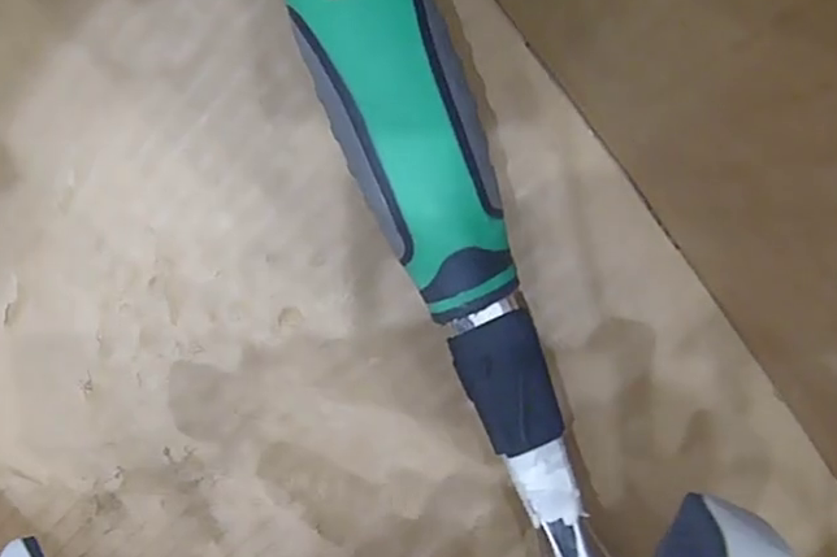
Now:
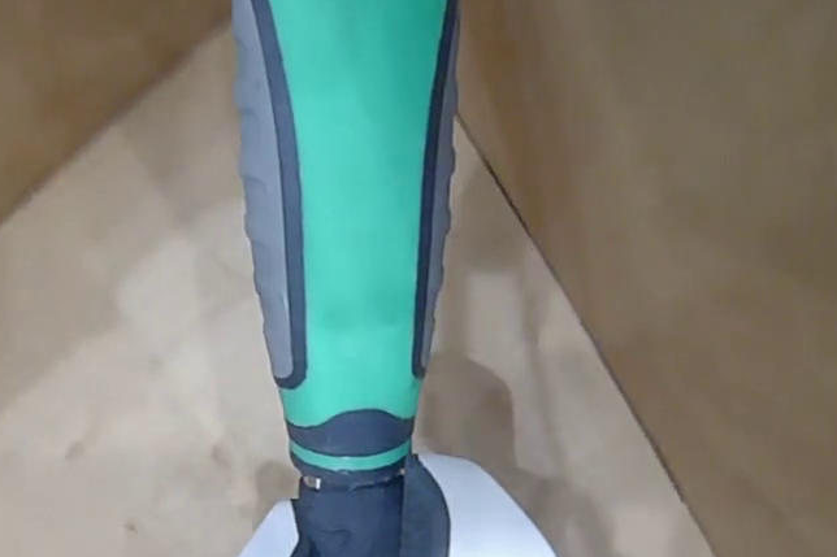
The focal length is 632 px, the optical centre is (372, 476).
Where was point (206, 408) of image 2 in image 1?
[135, 242]
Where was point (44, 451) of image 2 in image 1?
out of view
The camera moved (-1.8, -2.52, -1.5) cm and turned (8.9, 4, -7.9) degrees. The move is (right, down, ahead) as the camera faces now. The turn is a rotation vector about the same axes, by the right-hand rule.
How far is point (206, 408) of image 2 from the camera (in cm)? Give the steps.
Match in image 1: (135, 242)
Lens distortion: small
With the camera's turn undone = (135, 242) rotated by (-8.9, -4, 7.9) degrees = (124, 311)
Disparity in y = 311 − 408 = -97 px
Pixels from centre = 311 − 476 = -165 px
Depth = (focal length × move down − pixels from centre × move ahead) / disparity = (632 × (-2.52) − (-165) × (-1.5)) / (-97) = (-1592.64 − 247.5) / (-97) = -1840.14 / (-97) = 19.0 cm
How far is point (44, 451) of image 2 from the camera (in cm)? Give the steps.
Match in image 1: out of view, so can't triangulate
Estimated depth ≈ 19.0 cm
